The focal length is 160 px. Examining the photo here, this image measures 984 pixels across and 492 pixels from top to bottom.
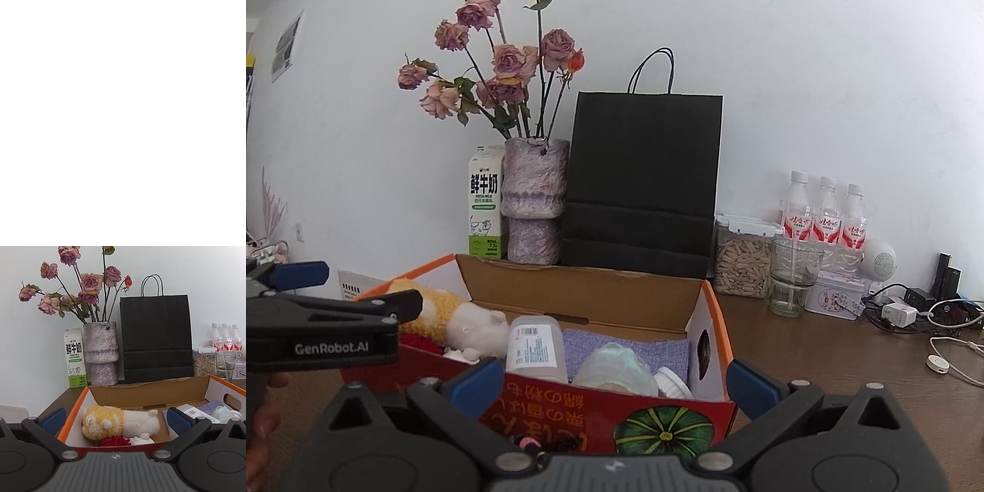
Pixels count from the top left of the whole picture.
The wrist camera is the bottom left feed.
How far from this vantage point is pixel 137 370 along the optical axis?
0.572 meters

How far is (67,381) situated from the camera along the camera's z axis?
2.364 ft

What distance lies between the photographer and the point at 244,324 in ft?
2.001

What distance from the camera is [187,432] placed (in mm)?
78

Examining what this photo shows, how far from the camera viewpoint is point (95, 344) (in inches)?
21.74

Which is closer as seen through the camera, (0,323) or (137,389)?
(137,389)

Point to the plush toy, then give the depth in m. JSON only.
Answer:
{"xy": [118, 424], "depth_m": 0.235}

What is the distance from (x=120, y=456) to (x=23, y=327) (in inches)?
33.27

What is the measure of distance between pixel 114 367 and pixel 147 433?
0.387 m

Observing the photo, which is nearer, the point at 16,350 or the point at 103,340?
the point at 103,340

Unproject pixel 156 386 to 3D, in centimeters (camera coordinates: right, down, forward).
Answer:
(8.2, 4.3, 38.6)

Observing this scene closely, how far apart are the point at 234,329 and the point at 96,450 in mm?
767

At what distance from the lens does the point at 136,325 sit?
550mm

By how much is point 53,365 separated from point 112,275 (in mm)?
494

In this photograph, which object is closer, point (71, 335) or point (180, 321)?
point (180, 321)

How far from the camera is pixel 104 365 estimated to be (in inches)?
23.00

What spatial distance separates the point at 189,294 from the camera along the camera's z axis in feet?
1.993

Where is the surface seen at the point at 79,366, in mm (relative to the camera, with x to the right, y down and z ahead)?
(-170, -8, 604)
